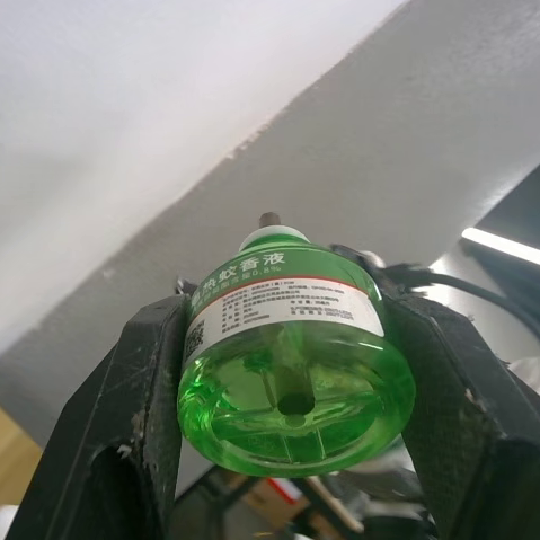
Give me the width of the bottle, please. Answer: 0.039m.
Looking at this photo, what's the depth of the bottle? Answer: 0.072m.
